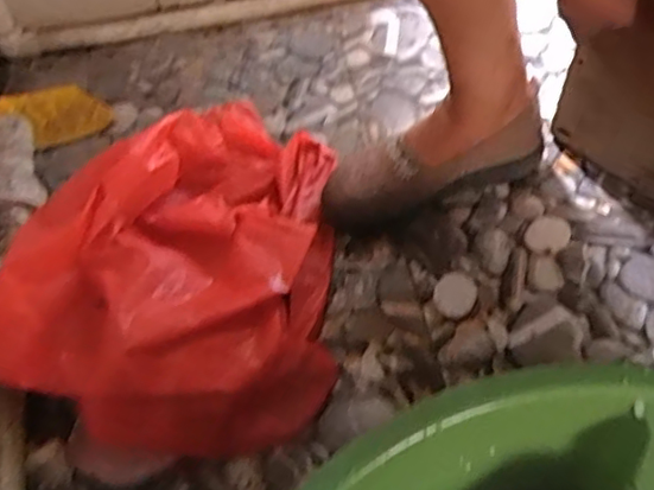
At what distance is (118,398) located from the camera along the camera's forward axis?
510 mm

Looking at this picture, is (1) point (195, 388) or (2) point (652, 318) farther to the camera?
(2) point (652, 318)

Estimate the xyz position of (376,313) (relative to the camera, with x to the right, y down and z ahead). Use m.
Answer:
(0.046, 0.064, 0.639)

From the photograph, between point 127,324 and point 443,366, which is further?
point 443,366

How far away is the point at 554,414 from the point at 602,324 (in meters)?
0.226

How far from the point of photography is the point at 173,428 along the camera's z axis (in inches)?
20.77

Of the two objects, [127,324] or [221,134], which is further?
[221,134]

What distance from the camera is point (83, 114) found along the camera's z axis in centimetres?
81.2

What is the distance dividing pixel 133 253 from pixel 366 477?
307 mm

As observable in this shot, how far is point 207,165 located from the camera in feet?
2.296

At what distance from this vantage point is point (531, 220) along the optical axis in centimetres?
69.3

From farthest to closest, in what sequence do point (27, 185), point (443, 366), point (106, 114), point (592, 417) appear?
1. point (106, 114)
2. point (27, 185)
3. point (443, 366)
4. point (592, 417)

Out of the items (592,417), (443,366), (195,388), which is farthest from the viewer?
(443,366)

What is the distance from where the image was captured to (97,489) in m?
0.553

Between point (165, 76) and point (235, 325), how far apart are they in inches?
15.50

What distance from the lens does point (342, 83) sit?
2.694 ft

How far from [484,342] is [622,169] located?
24.1 centimetres

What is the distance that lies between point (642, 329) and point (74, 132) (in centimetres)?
63.0

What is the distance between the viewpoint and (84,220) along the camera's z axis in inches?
23.37

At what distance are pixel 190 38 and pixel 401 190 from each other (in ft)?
1.268

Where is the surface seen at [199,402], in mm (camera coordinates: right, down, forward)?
(-99, 123, 538)

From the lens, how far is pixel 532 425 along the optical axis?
16.79 inches

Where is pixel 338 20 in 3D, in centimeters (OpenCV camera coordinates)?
(1.5, -27.7, 87.6)
